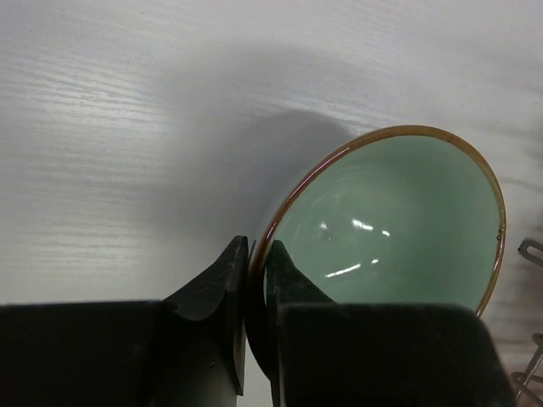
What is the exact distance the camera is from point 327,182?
0.152 m

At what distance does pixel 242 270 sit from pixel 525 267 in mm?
223

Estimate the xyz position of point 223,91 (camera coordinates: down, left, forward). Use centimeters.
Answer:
(-5.4, 2.3, 15.3)

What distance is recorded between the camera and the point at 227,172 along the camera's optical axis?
164 mm

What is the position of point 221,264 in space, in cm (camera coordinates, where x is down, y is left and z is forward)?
(1.8, 1.7, 10.9)

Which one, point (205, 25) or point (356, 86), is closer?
point (205, 25)

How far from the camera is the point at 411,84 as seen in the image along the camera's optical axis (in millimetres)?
172

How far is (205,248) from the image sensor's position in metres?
0.174

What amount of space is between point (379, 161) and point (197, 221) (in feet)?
0.302

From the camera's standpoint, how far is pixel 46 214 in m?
0.152

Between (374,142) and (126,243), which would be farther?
(126,243)

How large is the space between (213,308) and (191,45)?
4.72 inches

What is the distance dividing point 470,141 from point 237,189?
0.137 m

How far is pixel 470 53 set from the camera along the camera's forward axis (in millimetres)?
174

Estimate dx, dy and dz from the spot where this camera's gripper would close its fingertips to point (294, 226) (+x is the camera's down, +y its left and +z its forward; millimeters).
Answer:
(-7, -16, 10)

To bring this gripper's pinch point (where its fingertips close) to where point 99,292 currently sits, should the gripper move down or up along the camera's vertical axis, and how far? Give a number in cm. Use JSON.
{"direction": "down", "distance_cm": 2.7}

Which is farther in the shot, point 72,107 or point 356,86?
point 356,86

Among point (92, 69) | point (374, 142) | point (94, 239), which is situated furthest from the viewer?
point (94, 239)

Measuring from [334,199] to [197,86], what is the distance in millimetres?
83

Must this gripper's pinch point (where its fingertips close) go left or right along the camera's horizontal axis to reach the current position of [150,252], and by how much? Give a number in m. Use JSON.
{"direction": "left", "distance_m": 0.057}

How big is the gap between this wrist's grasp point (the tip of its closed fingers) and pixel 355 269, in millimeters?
59

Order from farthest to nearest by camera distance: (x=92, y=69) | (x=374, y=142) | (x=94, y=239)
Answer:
(x=94, y=239), (x=92, y=69), (x=374, y=142)

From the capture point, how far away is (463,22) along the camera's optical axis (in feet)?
0.552

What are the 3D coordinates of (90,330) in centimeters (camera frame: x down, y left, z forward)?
(1.2, 1.8, 3.3)

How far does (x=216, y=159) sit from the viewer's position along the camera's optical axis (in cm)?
16.2

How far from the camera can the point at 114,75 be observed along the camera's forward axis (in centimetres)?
14.1

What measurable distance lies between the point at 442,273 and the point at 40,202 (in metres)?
0.194
